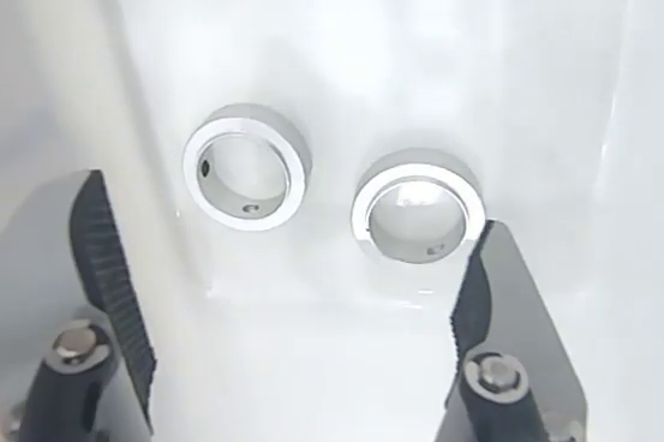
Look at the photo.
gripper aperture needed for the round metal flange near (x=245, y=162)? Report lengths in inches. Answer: Approximately 1.9 in
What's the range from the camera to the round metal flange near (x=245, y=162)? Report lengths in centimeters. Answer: Approximately 23.0 cm
